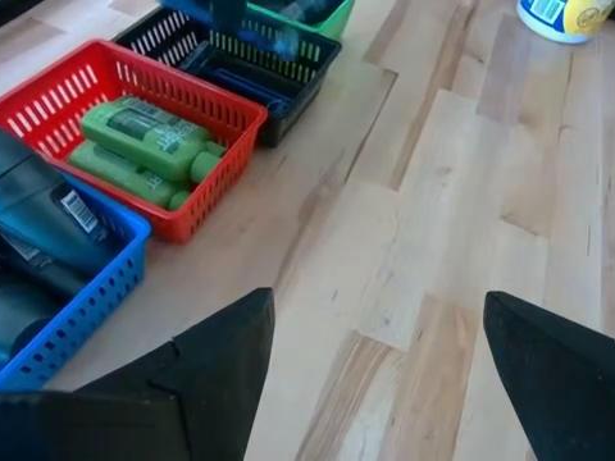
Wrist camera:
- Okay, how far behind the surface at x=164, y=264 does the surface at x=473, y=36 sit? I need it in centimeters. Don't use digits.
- twenty-two centimetres
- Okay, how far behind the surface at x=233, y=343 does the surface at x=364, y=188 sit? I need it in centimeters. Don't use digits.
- twenty-nine centimetres
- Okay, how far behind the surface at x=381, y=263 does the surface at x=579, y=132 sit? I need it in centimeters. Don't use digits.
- eleven centimetres
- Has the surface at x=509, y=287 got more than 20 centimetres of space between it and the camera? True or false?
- true
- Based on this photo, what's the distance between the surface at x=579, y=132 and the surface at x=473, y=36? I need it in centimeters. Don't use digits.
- nineteen centimetres
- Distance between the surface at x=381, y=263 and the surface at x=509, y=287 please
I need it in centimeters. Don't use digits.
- eleven centimetres
